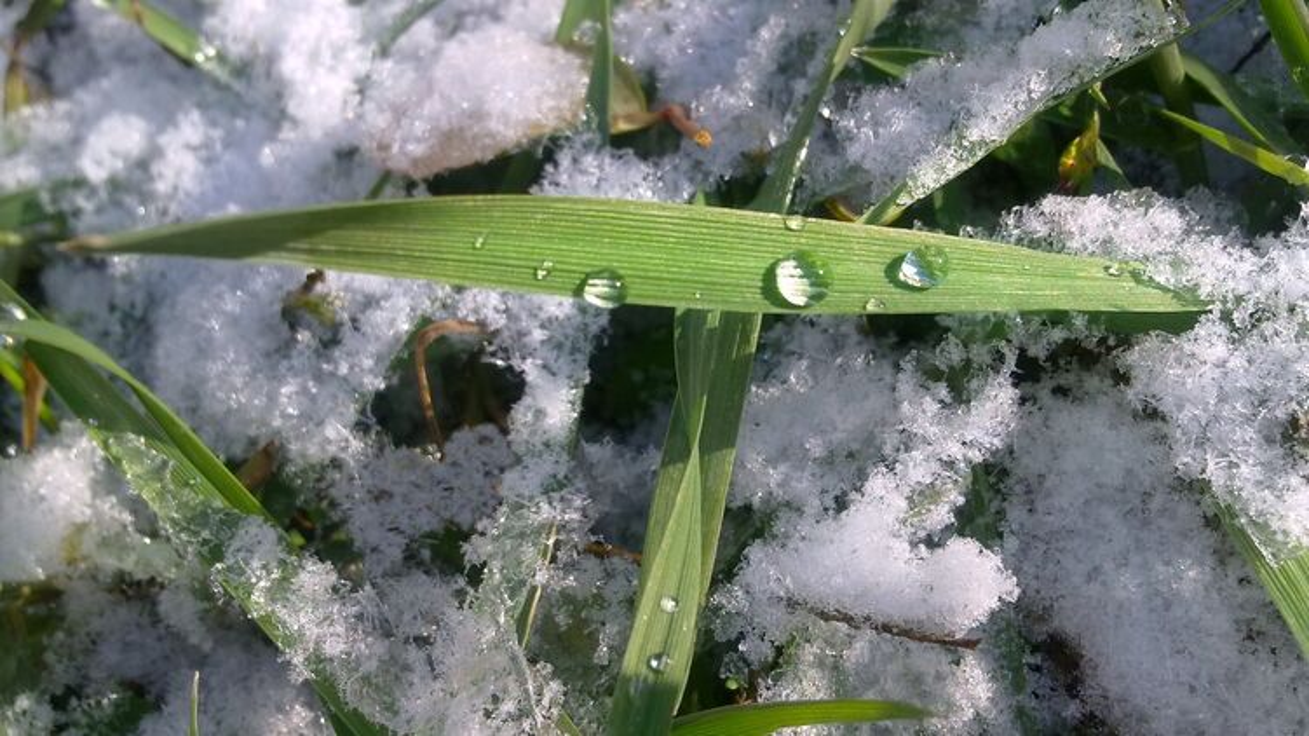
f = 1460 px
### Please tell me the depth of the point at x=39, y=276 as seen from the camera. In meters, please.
around 0.139 meters

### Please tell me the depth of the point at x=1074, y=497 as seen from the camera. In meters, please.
around 0.113 meters

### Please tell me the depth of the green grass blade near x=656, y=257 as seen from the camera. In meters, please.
around 0.105 meters

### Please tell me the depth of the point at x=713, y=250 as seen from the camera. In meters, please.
around 0.105 meters

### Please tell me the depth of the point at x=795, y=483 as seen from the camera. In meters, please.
around 0.113 meters

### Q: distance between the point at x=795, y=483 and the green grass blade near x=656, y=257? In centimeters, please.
around 2.2 centimeters

